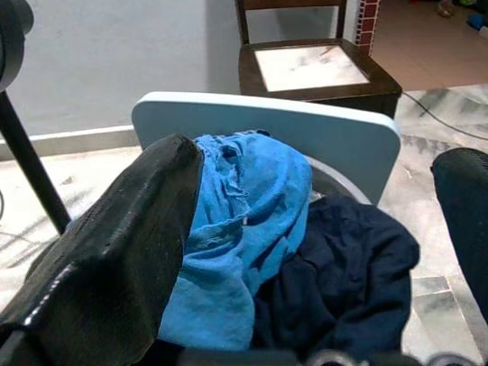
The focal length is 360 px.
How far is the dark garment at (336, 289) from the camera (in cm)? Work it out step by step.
Physical size: about 15.0 cm
Edges: (321, 349), (358, 203)
Size in pixels = sqrt((358 - 321)^2 + (349 - 203)^2) = 151 px
Depth = focal length * physical size / size in pixels = 360 * 15.0 / 151 = 35.8 cm
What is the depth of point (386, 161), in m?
0.50
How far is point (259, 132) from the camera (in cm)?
47.2
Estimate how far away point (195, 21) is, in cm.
120.1
